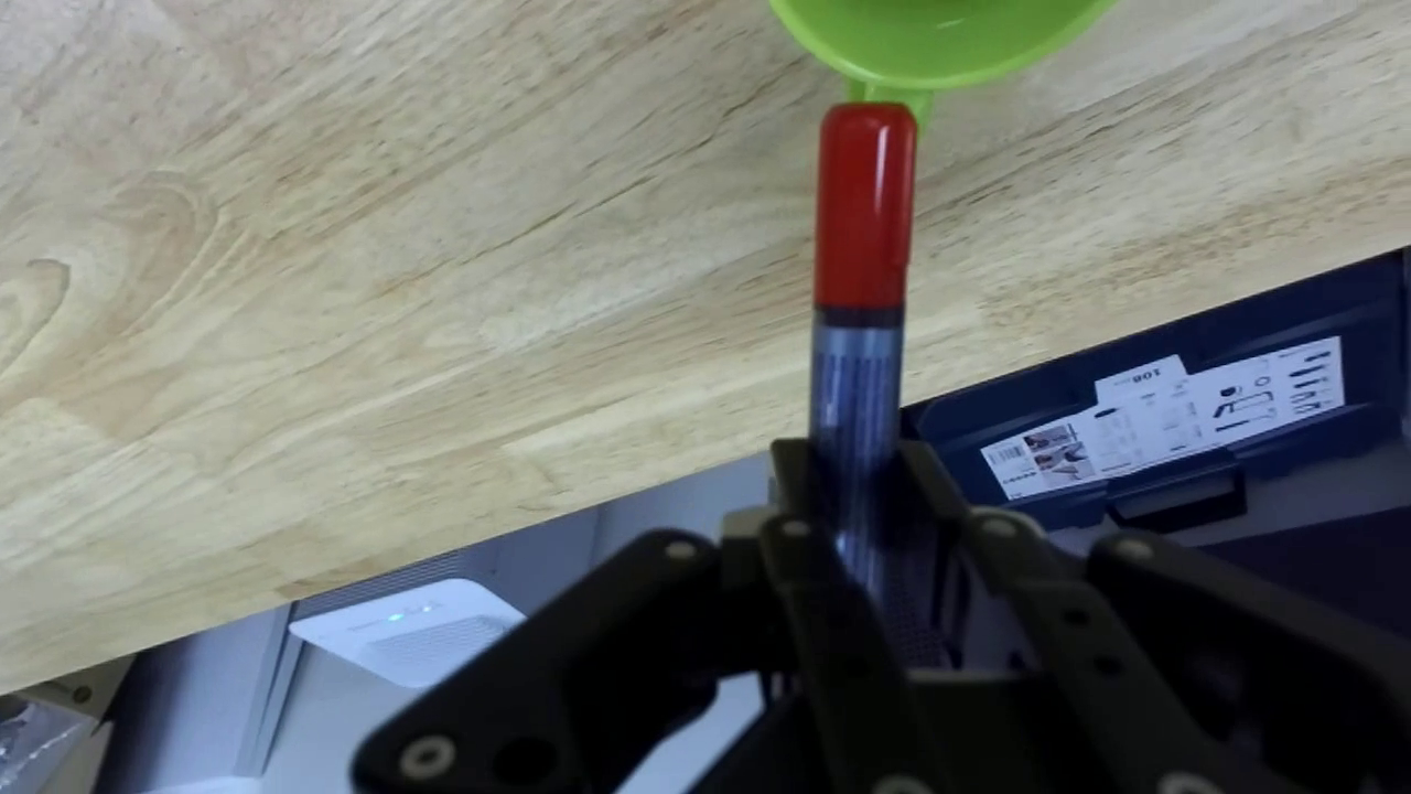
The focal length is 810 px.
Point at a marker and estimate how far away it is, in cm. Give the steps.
Position in the image: (859, 298)
Edge pixels: (812, 349), (901, 353)
Size in the image = sqrt((901 - 812)^2 + (353 - 349)^2) = 89 px
Physical size ≈ 1.7 cm
Distance from the camera = focal length * physical size / size in the image = 810 * 1.7 / 89 = 15.5 cm
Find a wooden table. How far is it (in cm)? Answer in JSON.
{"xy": [440, 277], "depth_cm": 36.3}
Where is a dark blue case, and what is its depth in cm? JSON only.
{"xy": [1169, 412], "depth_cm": 71.9}
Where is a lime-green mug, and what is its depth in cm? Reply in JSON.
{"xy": [949, 53], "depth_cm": 18.5}
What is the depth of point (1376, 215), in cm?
31.4
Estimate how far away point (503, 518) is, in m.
0.510
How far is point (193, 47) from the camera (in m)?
0.290
